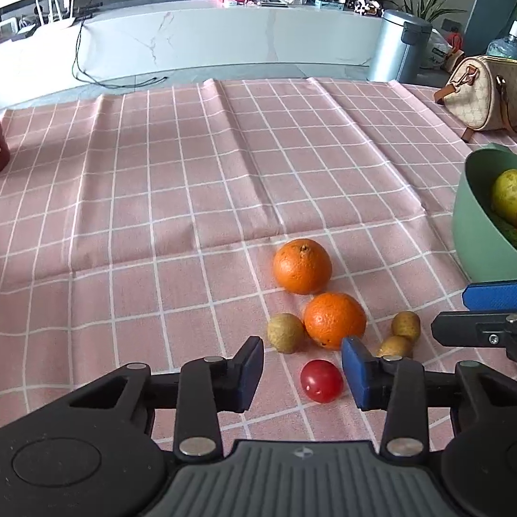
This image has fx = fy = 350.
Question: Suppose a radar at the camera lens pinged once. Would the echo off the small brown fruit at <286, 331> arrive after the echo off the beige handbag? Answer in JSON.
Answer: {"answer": "no"}

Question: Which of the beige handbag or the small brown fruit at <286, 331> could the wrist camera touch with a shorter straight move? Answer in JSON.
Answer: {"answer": "the small brown fruit"}

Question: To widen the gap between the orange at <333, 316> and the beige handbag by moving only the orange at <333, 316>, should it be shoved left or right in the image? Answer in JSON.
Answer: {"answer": "left"}

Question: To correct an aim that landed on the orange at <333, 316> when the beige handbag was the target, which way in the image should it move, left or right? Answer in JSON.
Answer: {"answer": "right"}

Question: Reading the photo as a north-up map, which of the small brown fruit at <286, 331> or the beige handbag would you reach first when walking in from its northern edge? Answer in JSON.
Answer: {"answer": "the beige handbag"}

